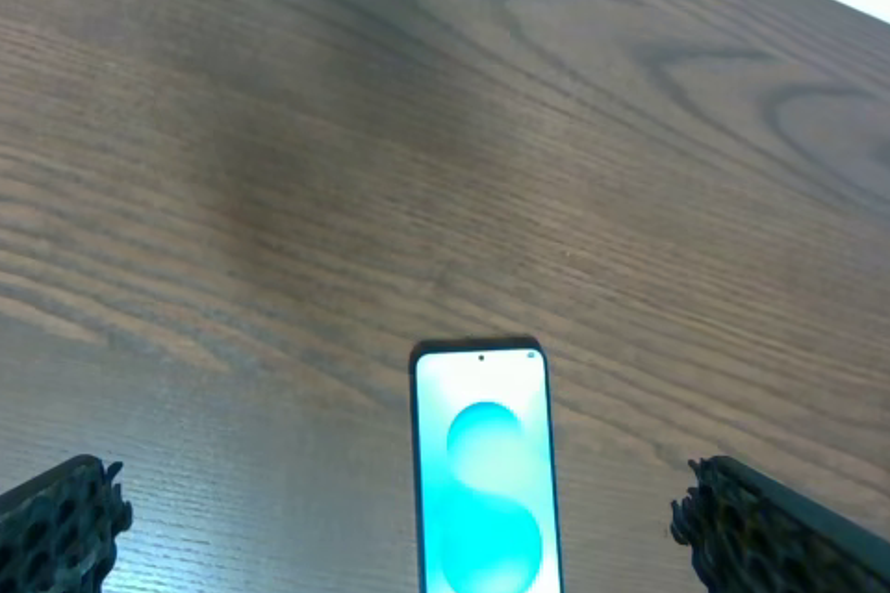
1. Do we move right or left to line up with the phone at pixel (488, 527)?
right
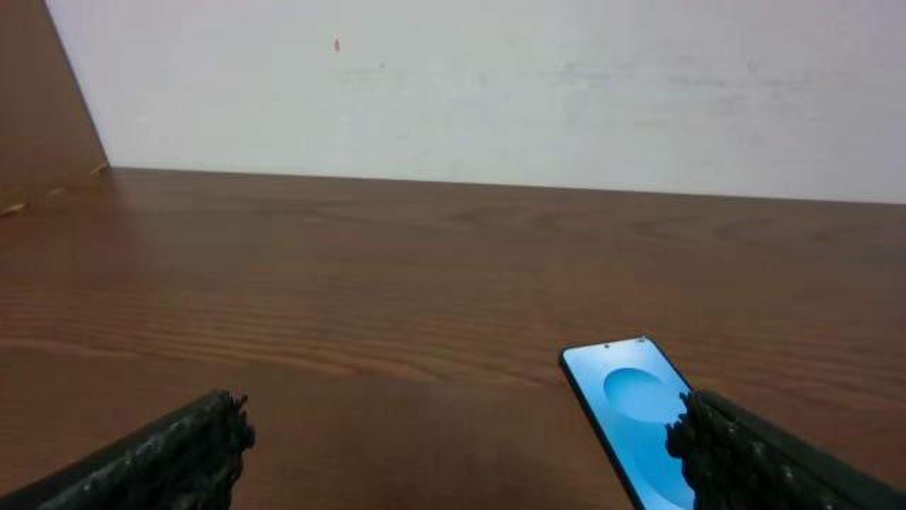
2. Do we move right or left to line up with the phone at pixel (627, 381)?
right
